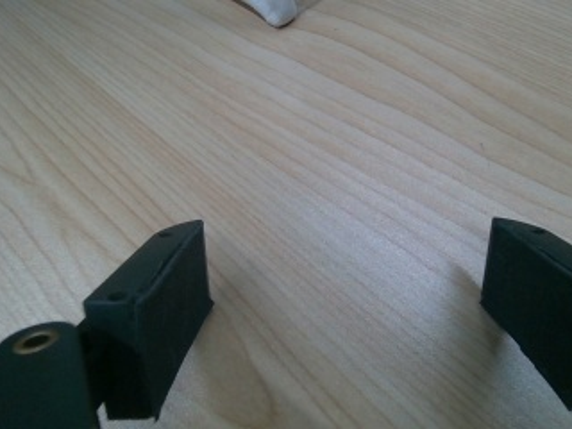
what is distance of point (126, 149) to the camera
1) 6.6 centimeters 2) 25.9 centimeters 3) 51.2 centimeters 4) 13.1 centimeters
Answer: 4) 13.1 centimeters
what is distance of point (322, 84) to the camera
1) 14.2 centimeters 2) 3.4 centimeters 3) 7.0 centimeters
Answer: 1) 14.2 centimeters
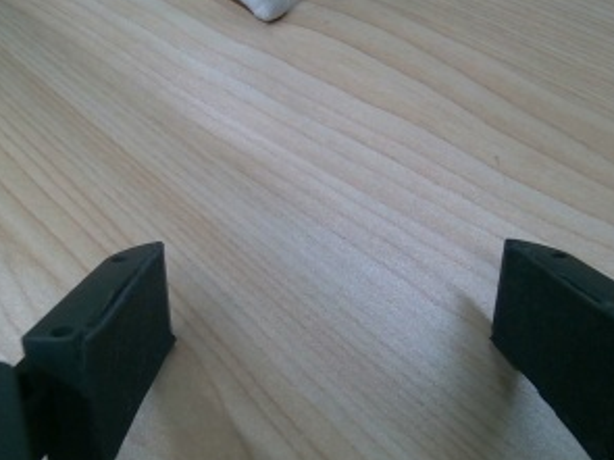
what is distance of point (427, 356) to the camera
1) 10.2 centimeters 2) 19.1 centimeters
Answer: 1) 10.2 centimeters
what is distance of point (608, 113) to the camera
1) 8.4 centimeters 2) 14.1 centimeters 3) 23.8 centimeters 4) 40.2 centimeters
Answer: 2) 14.1 centimeters
